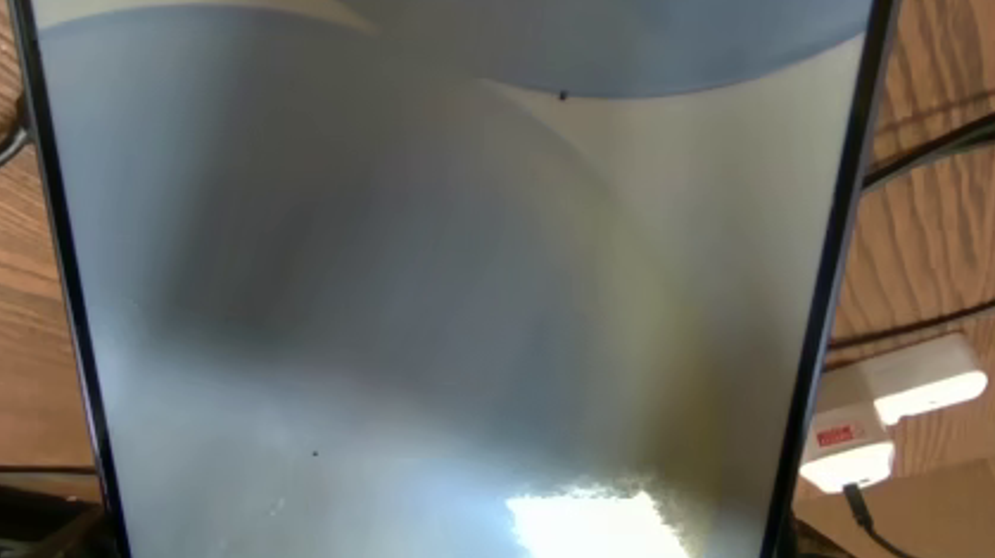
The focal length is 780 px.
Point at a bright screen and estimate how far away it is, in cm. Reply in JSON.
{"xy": [445, 279], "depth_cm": 7.4}
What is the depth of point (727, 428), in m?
0.078
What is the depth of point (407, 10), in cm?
6.5
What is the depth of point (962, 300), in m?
0.378
